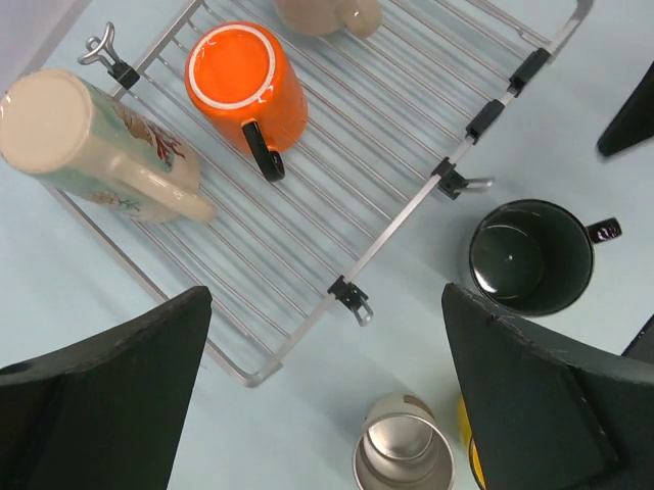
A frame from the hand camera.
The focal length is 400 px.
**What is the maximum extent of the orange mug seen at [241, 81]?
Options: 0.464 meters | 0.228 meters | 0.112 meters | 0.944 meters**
0.112 meters

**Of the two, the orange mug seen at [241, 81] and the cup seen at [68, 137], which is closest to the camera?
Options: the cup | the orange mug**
the cup

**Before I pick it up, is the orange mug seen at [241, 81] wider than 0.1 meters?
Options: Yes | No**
No

